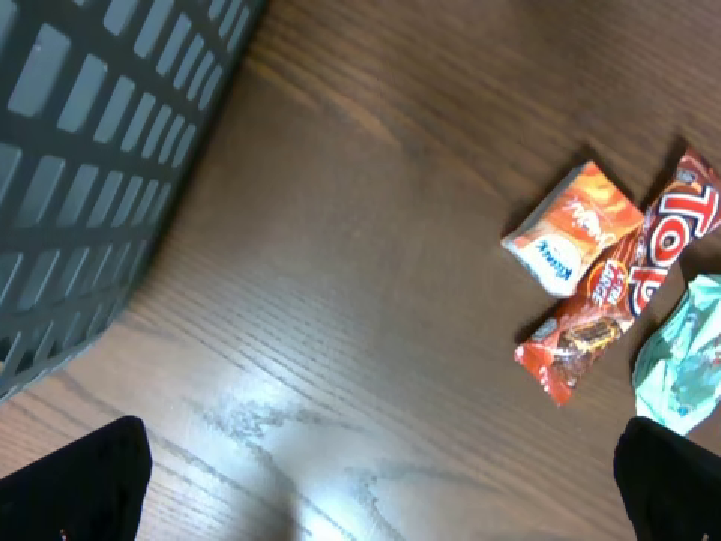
Query: In the direction the gripper is pointing, how far off is the pale green wipes packet? Tell me briefly.
Result: 181 mm more.
Query: Which way must you shift to be aligned with the pale green wipes packet: left or right? Tell me briefly.
Result: Right, judging by the image.
